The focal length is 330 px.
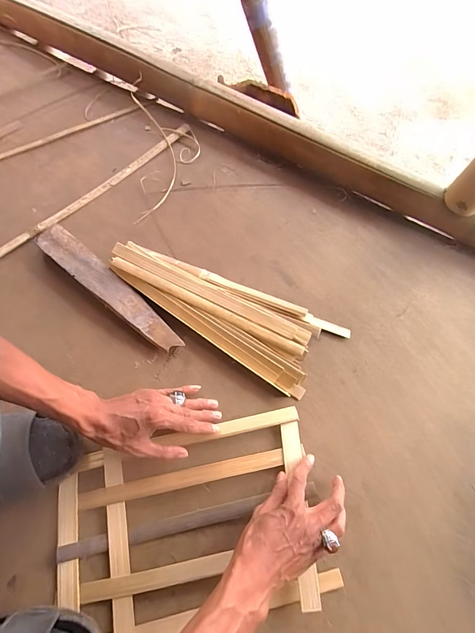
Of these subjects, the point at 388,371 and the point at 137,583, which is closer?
the point at 137,583

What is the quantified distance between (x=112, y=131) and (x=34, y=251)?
1.139 feet

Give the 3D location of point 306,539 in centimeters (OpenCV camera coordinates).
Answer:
(7.8, 25.1, 37.4)

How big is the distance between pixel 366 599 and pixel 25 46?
1.329m

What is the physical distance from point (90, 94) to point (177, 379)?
740mm

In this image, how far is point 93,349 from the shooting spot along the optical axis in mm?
538

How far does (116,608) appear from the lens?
40.0cm

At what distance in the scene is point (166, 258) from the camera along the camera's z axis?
1.983 feet

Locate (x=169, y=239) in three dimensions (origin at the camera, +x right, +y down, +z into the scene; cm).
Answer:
(-12.8, -14.4, 62.0)

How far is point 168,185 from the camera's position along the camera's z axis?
0.683m

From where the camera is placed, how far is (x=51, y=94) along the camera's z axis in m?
0.797

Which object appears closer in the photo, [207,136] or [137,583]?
[137,583]

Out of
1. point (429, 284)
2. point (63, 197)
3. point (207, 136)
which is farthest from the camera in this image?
point (207, 136)

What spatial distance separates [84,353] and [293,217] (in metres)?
0.447

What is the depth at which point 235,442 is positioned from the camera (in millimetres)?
483

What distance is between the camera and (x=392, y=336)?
0.557 metres

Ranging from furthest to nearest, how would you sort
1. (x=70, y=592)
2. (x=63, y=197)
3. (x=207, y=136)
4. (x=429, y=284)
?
(x=207, y=136) → (x=63, y=197) → (x=429, y=284) → (x=70, y=592)

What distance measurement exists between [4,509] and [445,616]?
57.6cm

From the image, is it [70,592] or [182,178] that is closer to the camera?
[70,592]

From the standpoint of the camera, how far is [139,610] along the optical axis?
402 millimetres

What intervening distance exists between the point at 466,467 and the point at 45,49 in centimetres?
124.5

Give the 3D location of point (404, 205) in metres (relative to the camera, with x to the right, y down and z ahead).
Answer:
(0.322, -0.215, 0.638)

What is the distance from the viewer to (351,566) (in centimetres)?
42.5
